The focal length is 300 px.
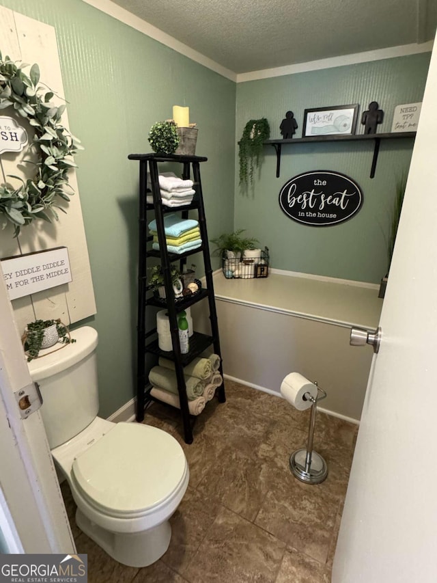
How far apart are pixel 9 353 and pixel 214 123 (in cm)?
210

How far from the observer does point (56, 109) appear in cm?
109

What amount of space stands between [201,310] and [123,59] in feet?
4.89

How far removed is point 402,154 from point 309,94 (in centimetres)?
75

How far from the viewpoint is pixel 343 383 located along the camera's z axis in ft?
6.06

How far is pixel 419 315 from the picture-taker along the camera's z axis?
0.44 metres

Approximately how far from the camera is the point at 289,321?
74.7 inches

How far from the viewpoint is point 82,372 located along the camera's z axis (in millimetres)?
1267

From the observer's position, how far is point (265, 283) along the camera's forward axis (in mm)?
2350

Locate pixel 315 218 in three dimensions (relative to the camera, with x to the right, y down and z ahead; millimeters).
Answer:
(743, -558, 2301)

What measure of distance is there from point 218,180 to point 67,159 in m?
1.29

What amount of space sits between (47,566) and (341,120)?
8.27 ft

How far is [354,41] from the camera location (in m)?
1.72

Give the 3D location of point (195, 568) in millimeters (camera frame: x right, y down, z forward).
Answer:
(-89, 1082, 1176)

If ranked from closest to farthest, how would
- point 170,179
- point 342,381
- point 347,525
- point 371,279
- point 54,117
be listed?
point 347,525 → point 54,117 → point 170,179 → point 342,381 → point 371,279

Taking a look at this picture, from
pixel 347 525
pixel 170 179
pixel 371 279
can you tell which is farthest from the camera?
pixel 371 279

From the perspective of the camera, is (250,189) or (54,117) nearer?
(54,117)

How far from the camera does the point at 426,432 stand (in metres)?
0.35

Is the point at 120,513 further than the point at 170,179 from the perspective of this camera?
No

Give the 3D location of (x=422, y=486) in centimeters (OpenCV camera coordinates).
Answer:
(23, 22, 34)

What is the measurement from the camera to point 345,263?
229 centimetres

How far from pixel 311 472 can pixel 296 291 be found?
1139mm

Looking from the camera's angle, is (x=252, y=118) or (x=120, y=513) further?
(x=252, y=118)
